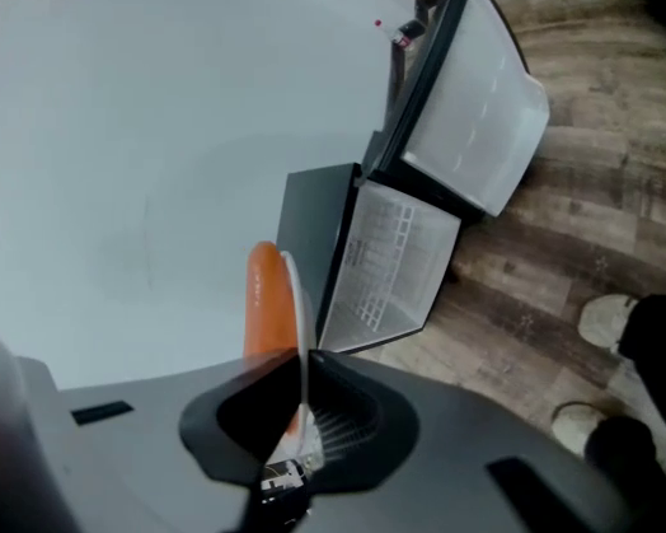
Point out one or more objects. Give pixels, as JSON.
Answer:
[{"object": "wire shelf", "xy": [390, 266]}]

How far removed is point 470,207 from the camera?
0.397 m

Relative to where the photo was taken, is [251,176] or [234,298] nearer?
[251,176]

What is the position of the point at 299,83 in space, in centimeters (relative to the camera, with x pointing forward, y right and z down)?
(45.4, -9.1, -58.3)

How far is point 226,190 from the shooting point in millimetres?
476

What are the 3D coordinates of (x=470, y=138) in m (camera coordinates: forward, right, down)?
(0.266, 0.252, -0.219)

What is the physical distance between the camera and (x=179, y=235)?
448 mm

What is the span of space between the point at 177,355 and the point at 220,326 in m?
0.221

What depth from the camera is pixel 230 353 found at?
66.9 cm

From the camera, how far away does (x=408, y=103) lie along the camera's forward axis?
0.618 feet

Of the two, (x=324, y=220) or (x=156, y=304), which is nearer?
(x=324, y=220)

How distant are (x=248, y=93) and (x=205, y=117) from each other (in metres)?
0.148

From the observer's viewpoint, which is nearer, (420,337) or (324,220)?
(324,220)

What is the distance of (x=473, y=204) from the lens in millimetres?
376

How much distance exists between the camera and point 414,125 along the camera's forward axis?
21.0 cm

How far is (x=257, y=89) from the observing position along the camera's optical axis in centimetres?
40.6

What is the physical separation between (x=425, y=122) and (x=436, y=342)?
64.3 centimetres

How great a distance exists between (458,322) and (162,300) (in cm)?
94.0
